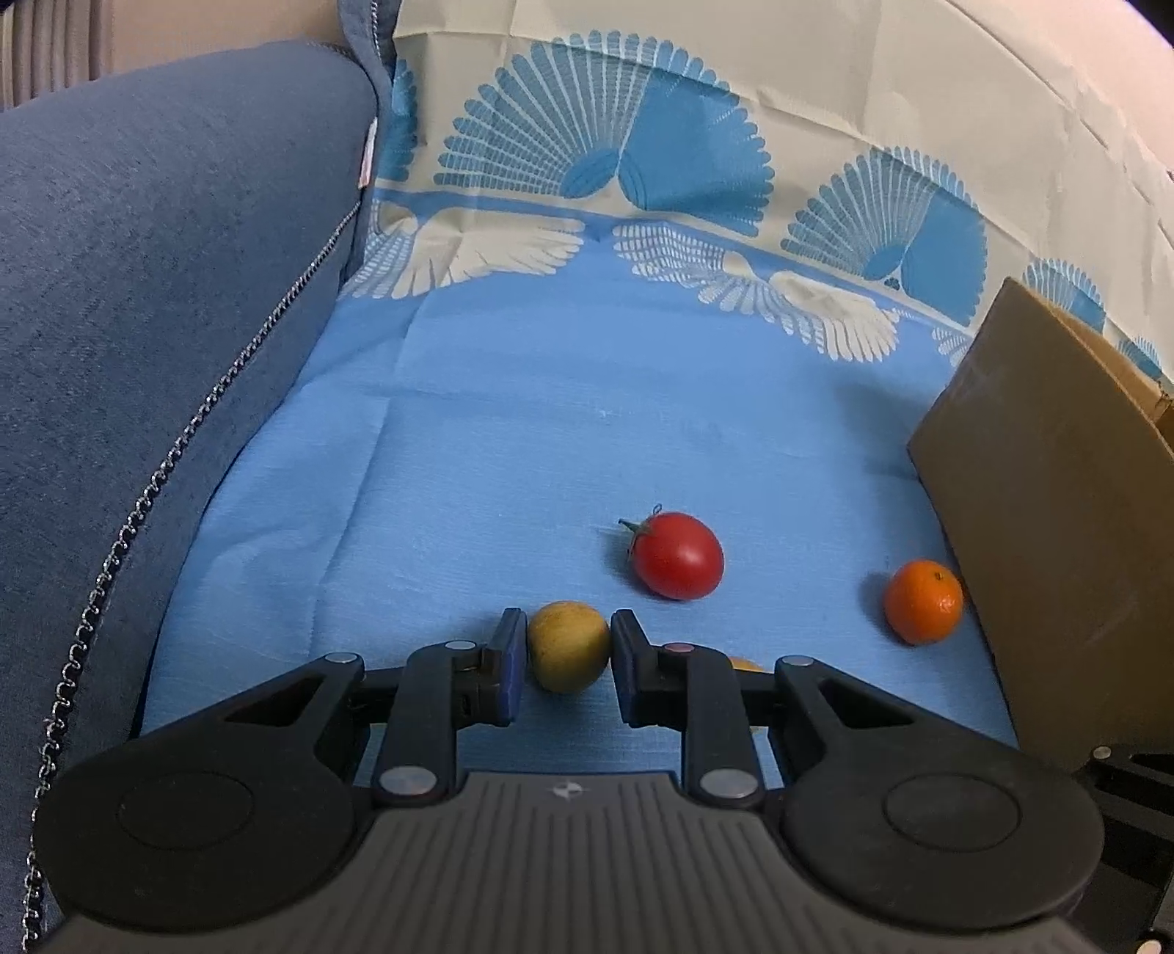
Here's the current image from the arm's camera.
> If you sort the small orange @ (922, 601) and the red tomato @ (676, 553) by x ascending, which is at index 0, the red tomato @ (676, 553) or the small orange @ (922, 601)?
the red tomato
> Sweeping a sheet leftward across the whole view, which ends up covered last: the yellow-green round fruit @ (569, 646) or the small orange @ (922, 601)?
the yellow-green round fruit
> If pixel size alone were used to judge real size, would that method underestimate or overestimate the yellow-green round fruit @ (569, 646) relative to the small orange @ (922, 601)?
overestimate
